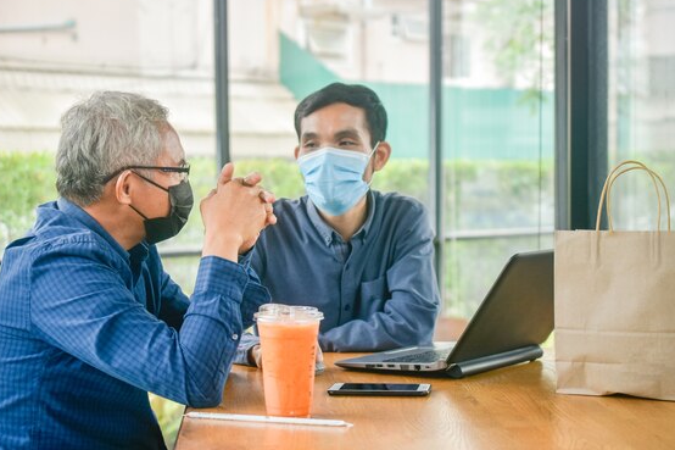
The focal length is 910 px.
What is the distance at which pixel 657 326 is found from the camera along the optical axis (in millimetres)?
1485

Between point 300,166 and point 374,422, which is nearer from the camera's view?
point 374,422

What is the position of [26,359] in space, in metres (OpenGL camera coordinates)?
(-0.50, -0.21, -1.45)

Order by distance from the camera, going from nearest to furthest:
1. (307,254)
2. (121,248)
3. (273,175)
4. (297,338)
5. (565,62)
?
(297,338), (121,248), (307,254), (565,62), (273,175)

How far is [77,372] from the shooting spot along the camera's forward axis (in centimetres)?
147

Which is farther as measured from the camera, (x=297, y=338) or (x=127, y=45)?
(x=127, y=45)

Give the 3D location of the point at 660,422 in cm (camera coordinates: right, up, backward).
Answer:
(49, -30, -138)

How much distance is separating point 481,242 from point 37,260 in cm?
295

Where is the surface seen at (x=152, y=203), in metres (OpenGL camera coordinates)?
(-0.33, 0.04, -1.63)

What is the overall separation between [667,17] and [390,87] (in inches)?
64.1

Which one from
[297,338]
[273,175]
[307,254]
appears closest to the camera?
[297,338]

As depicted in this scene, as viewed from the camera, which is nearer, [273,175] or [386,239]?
[386,239]

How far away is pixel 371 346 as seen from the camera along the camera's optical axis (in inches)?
78.8

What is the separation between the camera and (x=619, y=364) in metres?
1.51

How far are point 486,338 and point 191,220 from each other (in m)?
1.99

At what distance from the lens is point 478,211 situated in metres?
4.15

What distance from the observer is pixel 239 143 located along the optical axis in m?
3.61

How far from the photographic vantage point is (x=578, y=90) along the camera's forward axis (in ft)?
9.78

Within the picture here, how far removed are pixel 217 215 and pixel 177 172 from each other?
14cm

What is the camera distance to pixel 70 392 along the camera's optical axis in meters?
1.48

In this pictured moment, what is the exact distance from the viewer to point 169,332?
1409 millimetres

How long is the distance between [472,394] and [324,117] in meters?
1.00

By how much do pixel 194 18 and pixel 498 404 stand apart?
239 cm
